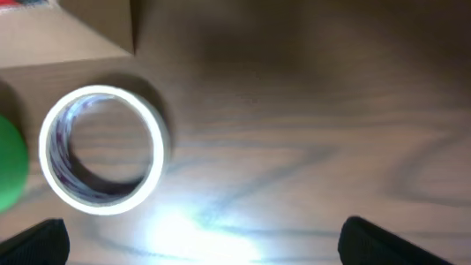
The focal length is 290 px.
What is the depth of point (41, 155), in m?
0.20
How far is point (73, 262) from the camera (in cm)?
22.9
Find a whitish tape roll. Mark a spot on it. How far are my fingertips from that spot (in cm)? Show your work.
Where the fingertips would meet: pixel (201, 239), depth ≈ 9.5 cm
Whitish tape roll: pixel (95, 202), depth ≈ 20.6 cm
Forward = object depth - fingertip depth = 20.6 - 9.5 = 11.1 cm
Right of the fingertips ≈ -7.6 cm
Down from the fingertips ≈ 1.4 cm
Total distance = sqrt(forward^2 + right^2 + down^2) = sqrt(11.1^2 + (-7.6)^2 + 1.4^2) = 13.5 cm
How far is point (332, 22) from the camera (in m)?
0.20
